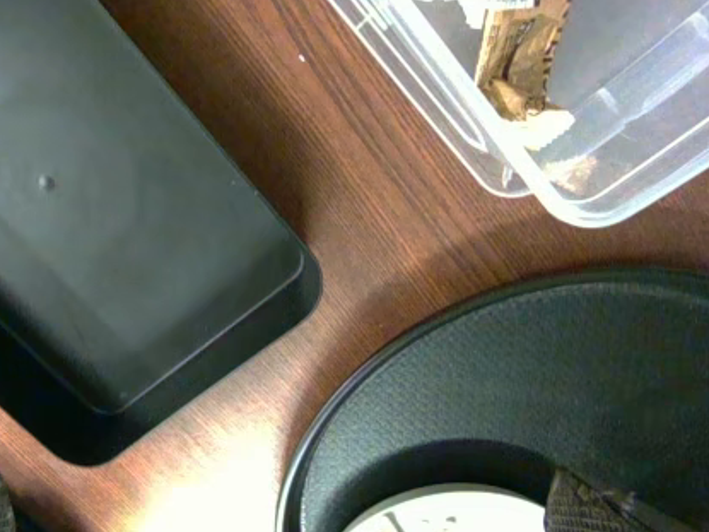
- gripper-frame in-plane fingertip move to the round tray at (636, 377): 20.8 centimetres to the right, then 10.8 centimetres down
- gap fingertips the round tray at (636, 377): 30.7 centimetres
